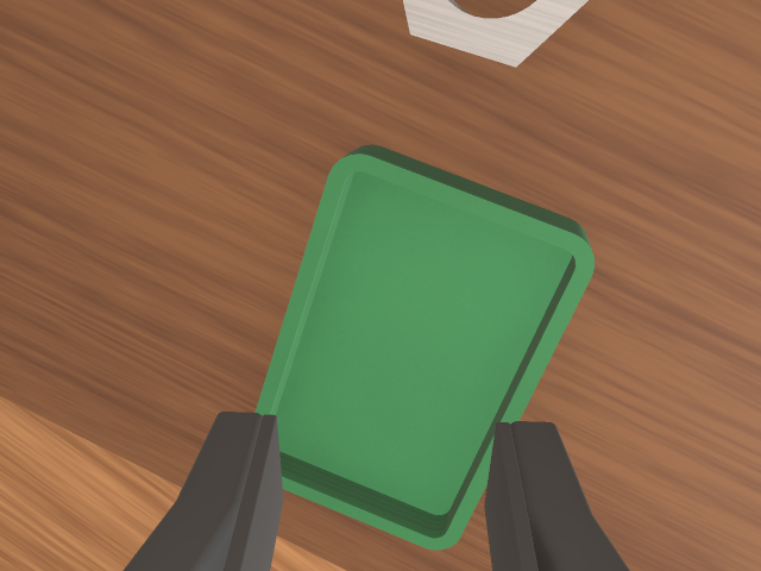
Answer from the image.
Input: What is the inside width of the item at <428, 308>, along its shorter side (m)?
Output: 0.05 meters
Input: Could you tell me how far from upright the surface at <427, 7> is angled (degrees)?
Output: 90 deg
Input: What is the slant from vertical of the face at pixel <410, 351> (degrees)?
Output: 90 deg
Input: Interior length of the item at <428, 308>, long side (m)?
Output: 0.07 meters
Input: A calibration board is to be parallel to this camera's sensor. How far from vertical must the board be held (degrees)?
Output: 67 deg
